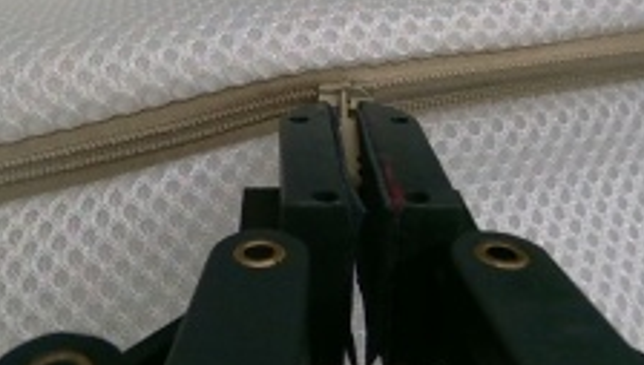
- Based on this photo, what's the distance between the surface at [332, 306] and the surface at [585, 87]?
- 87 mm.
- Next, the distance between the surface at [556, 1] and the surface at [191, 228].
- 85 mm.
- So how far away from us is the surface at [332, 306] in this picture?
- 78 mm.
